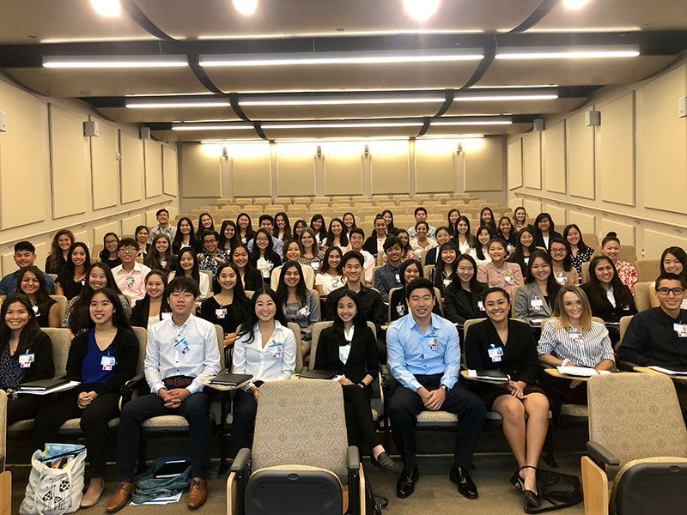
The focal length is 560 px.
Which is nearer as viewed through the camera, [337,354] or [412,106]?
[337,354]

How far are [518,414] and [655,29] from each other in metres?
5.08

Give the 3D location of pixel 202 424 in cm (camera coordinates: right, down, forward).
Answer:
(-82, 97, 325)

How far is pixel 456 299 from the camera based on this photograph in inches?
186

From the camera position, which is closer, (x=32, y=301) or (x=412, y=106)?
(x=32, y=301)

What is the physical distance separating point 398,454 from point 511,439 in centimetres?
85

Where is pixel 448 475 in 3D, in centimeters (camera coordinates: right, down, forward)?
(65, 136, 347)

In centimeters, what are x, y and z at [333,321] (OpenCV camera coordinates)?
(-7, 44, 383)

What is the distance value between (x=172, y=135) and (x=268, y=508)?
11650 mm

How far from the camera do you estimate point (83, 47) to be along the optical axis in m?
6.24

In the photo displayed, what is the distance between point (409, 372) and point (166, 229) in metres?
6.08

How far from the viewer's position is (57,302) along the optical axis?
14.8ft

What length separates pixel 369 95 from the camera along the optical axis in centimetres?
916

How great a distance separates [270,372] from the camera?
3629 millimetres

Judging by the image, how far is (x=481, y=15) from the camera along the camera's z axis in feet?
18.0

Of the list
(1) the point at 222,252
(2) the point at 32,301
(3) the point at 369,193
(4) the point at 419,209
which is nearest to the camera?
(2) the point at 32,301

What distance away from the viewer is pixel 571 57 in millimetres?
6422

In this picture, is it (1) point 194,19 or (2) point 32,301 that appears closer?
(2) point 32,301

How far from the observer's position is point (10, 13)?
513cm

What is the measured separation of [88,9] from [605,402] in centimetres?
530

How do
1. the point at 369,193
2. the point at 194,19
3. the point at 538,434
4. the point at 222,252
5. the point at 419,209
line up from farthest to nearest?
1. the point at 369,193
2. the point at 419,209
3. the point at 222,252
4. the point at 194,19
5. the point at 538,434

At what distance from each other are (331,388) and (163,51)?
16.4 feet

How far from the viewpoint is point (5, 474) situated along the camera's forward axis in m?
2.66
